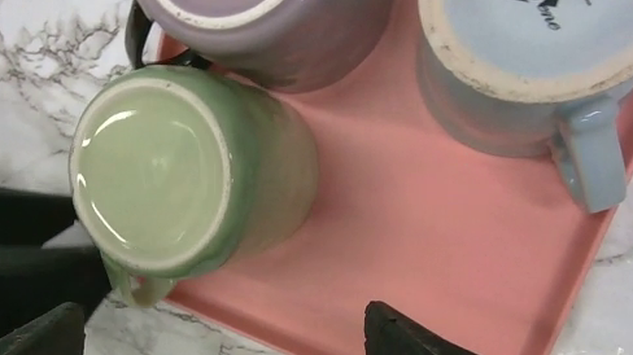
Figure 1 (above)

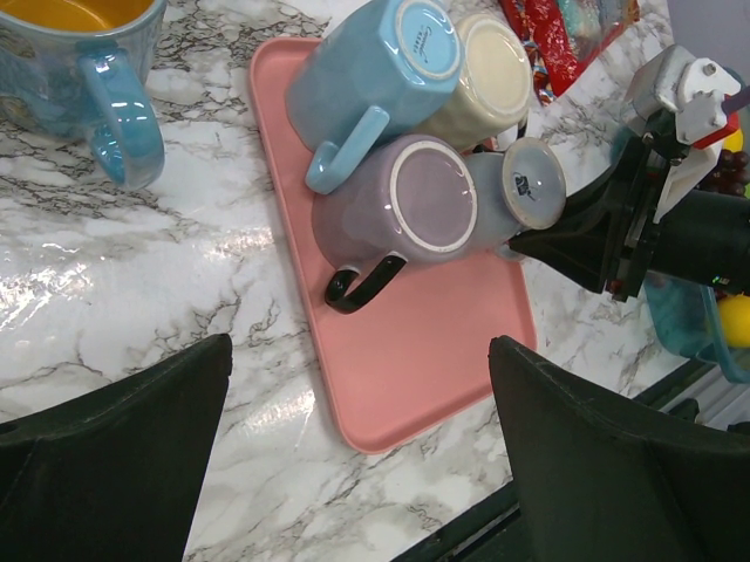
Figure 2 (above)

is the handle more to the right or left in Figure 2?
left

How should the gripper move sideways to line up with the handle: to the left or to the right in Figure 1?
right

